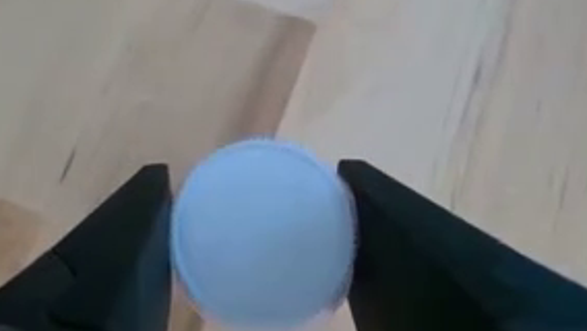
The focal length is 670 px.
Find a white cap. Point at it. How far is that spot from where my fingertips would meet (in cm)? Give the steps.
Where the fingertips would meet: at (262, 193), depth ≈ 10.9 cm
White cap: at (263, 201), depth ≈ 9.5 cm
Forward = object depth - fingertip depth = 9.5 - 10.9 = -1.4 cm
Right of the fingertips ≈ -0.1 cm
Down from the fingertips ≈ -0.1 cm
Distance = √(forward² + right² + down²) = √((-1.4)² + (-0.1)² + (-0.1)²) = 1.4 cm
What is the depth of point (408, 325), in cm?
7.6
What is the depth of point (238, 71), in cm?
16.6
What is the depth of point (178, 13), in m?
0.17
